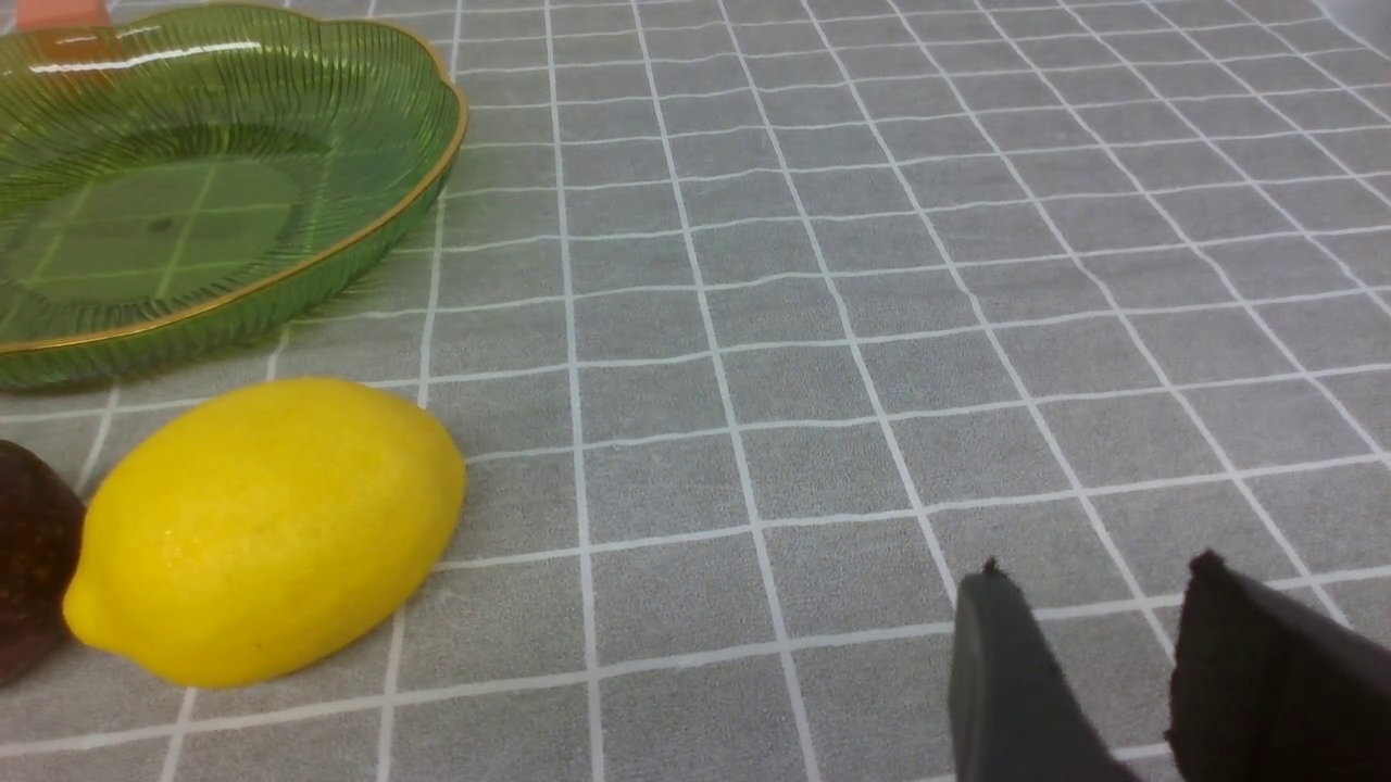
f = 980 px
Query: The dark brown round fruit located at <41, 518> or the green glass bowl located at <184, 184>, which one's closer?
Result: The dark brown round fruit
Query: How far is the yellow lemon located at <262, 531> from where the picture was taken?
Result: 8.3 in
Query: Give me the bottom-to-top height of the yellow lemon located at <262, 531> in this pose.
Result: 2.2 in
